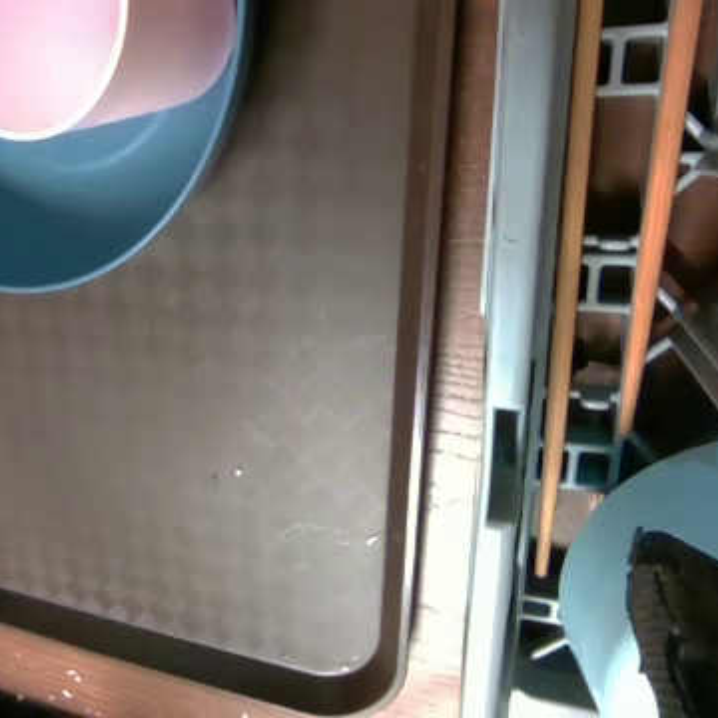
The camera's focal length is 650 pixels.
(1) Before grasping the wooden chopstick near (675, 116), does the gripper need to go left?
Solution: no
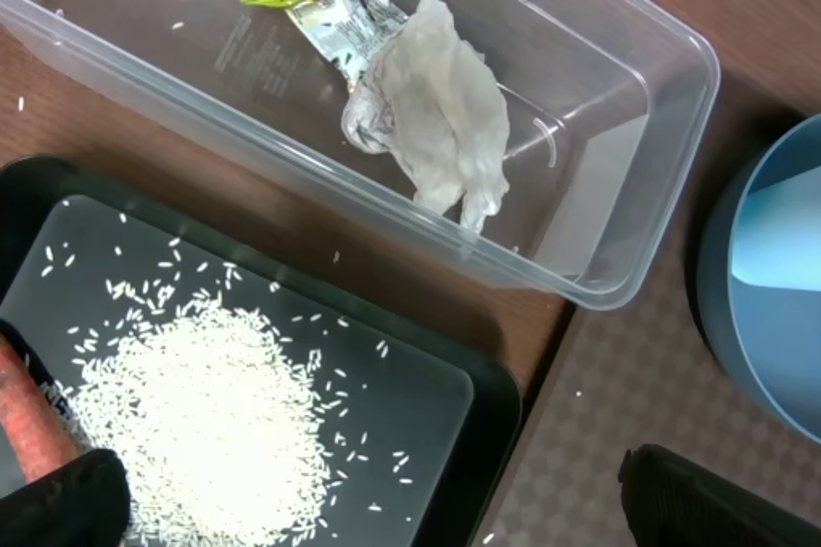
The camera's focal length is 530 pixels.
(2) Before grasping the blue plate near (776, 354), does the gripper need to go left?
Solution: no
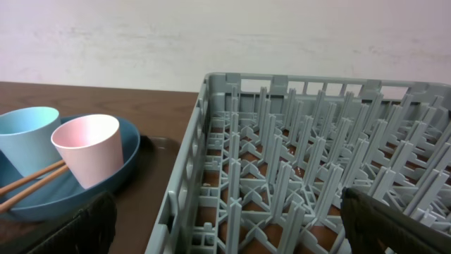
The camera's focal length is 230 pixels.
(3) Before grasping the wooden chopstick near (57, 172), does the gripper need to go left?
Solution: yes
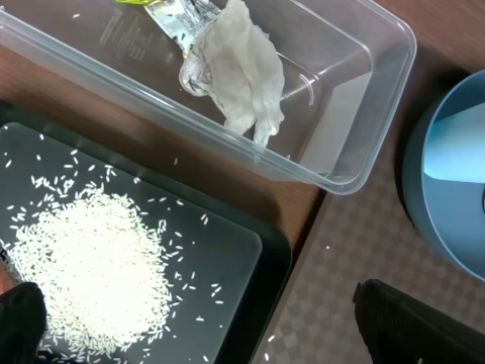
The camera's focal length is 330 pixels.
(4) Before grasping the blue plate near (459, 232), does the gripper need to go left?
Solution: no
